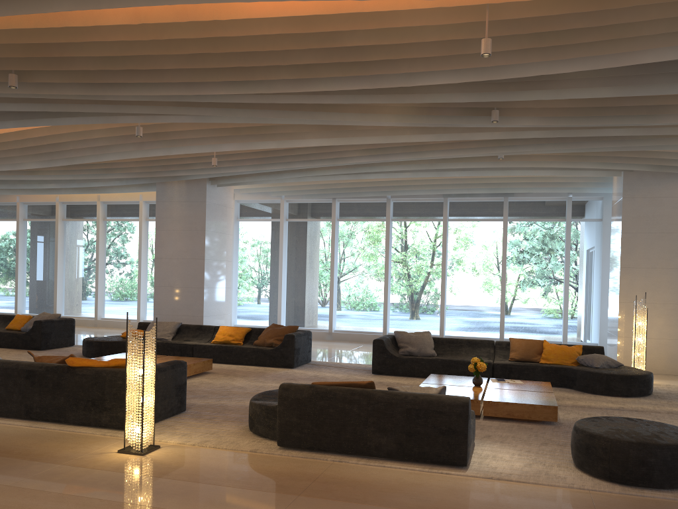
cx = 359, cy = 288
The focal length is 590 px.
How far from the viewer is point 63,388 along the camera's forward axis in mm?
5775

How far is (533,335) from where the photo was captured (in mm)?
13514

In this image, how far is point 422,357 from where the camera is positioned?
924cm

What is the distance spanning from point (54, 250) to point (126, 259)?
2442 mm

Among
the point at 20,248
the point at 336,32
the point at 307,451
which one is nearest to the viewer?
the point at 307,451

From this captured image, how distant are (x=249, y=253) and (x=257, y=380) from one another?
732 centimetres

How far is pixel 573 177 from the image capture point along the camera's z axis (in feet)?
39.9

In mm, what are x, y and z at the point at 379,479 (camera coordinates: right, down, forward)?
(151, 1464, 4504)

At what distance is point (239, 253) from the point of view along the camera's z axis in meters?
15.5

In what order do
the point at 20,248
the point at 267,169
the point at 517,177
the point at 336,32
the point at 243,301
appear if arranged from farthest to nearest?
1. the point at 20,248
2. the point at 243,301
3. the point at 517,177
4. the point at 267,169
5. the point at 336,32

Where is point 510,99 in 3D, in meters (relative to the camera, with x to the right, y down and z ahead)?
(1.63, -2.04, 6.34)

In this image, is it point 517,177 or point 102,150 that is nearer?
point 102,150

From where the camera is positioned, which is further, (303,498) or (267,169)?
(267,169)

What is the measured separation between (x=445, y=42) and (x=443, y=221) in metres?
8.39

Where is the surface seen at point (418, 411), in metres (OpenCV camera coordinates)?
(0.49, 1.01, 4.83)

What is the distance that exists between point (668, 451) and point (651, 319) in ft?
22.2

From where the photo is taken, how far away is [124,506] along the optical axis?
3.84 m

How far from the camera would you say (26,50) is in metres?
6.12

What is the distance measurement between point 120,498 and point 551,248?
11.4 meters

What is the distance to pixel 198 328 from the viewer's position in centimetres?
1100

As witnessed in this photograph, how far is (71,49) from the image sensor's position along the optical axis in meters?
6.07

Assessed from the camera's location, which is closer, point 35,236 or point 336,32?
point 336,32

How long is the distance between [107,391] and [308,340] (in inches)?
194
